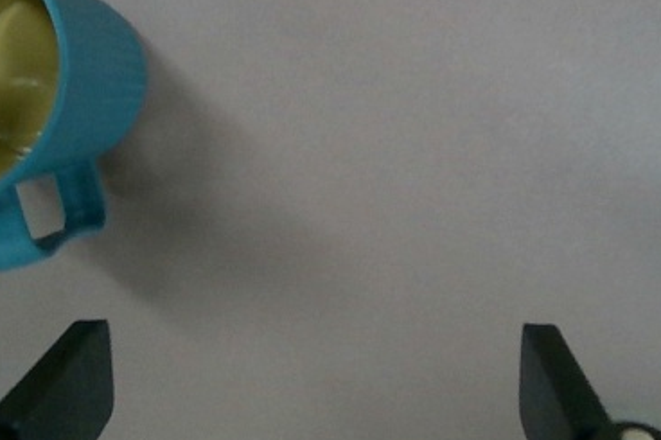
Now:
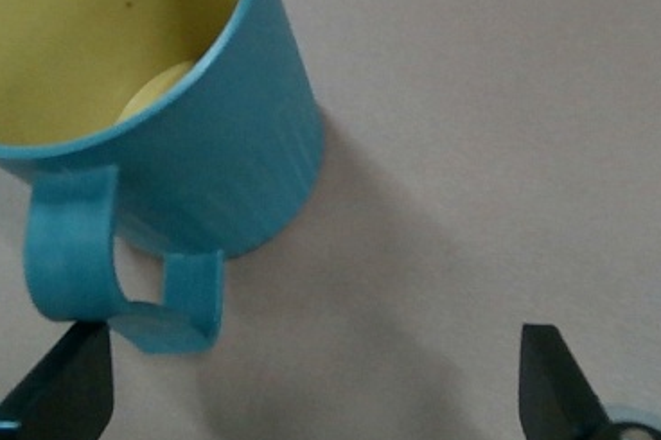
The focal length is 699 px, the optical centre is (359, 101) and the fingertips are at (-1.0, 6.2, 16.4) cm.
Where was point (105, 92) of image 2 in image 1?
out of view
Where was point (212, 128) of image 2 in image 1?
[75, 132]
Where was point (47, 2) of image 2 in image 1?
out of view
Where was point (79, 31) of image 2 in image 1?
out of view
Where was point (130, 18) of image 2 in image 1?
out of view
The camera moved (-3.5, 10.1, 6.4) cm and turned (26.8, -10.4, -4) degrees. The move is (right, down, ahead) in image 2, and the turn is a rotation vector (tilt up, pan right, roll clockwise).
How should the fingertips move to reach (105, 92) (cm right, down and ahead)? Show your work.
In image 1: out of view, so can't triangulate
Depth by eye ≈ 21.1 cm
Right of the camera = (x − centre x) × depth ÷ focal length = (105 − 359) × 21.1 ÷ 699 = -7.7 cm
Down from the camera = (y − centre y) × depth ÷ focal length = (92 − 101) × 21.1 ÷ 699 = -0.3 cm
Offset = (right, down, depth) − fingertips = (-7.7, -0.3, 21.1) − (-1.0, 6.2, 16.4) = (-6.7, -6.5, 4.7) cm
If I closed now, would that point be between the fingertips? no
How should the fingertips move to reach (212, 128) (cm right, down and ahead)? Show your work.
In image 1: (75, 132)
Lens distortion: small
Corrected for the turn = (75, 132) rotated by (-26.8, 10.4, 4) degrees = (175, 463)
Shift in y = 463 − 128 = 335 px
Pixels from centre = 463 − 101 = 362 px
Depth = (focal length × move down − pixels from centre × move ahead) ÷ shift = (699 × 10.1 − 362 × 6.4) ÷ 335 = (7059.9 − 2316.8) ÷ 335 = 4743.1 ÷ 335 = 14.2 cm
Right of the camera = (x − centre x) × depth ÷ focal length = (212 − 359) × 14.2 ÷ 699 = -3.0 cm
Down from the camera = (y − centre y) × depth ÷ focal length = (128 − 101) × 14.2 ÷ 699 = 0.5 cm
Offset = (right, down, depth) − fingertips = (-3.0, 0.5, 14.2) − (-1.0, 6.2, 16.4) = (-2.0, -5.7, -2.2) cm
If I closed now, would that point be between the fingertips? no
